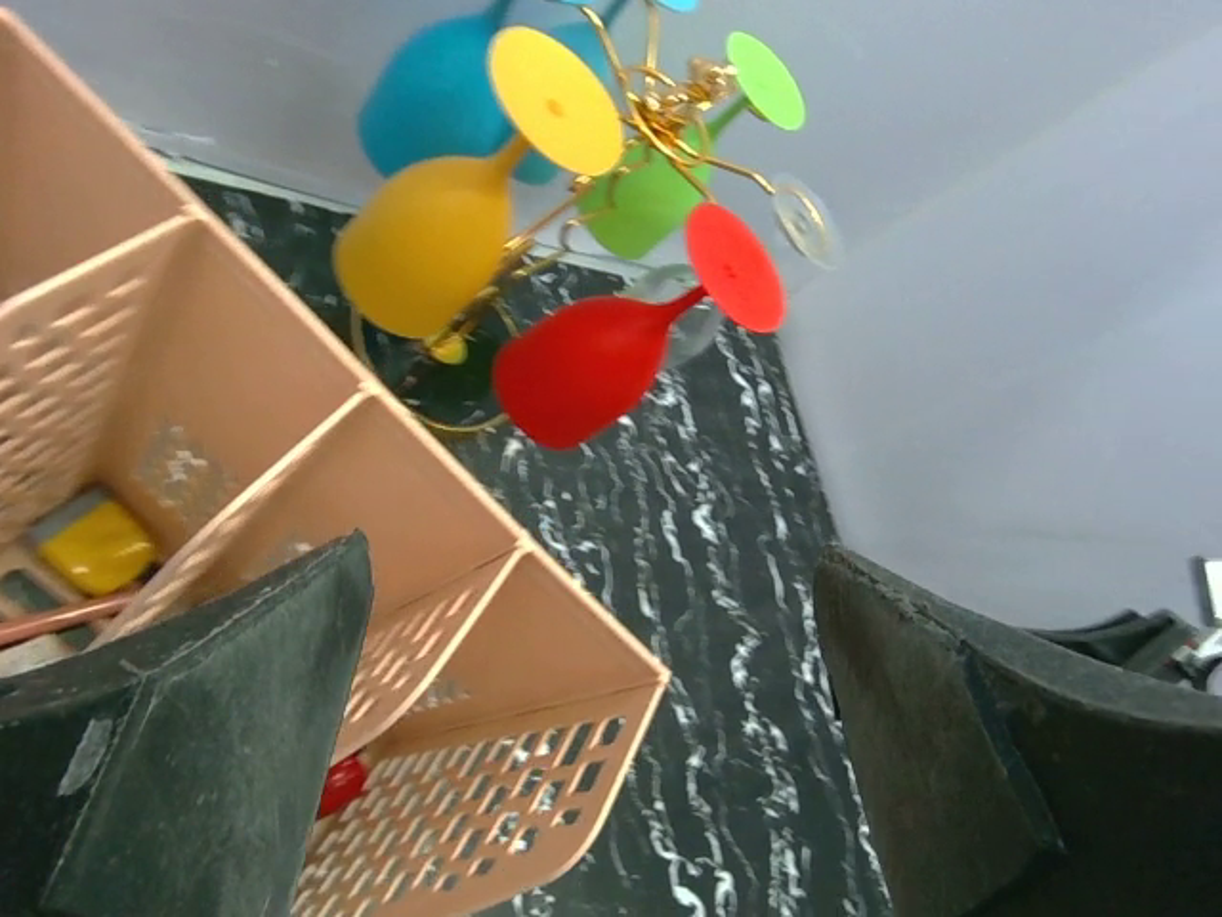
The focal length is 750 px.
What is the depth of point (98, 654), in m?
0.088
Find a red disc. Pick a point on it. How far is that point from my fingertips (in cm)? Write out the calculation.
Where the fingertips would meet: pixel (588, 559), depth ≈ 14.9 cm
Red disc: pixel (732, 262), depth ≈ 38.4 cm
Forward = object depth − fingertip depth = 38.4 − 14.9 = 23.5 cm
Right of the fingertips ≈ 7.1 cm
Down from the fingertips ≈ -12.2 cm
Total distance = √(forward² + right² + down²) = √(23.5² + 7.1² + (-12.2)²) = 27.4 cm
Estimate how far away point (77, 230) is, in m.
0.279
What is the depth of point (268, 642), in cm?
10.3
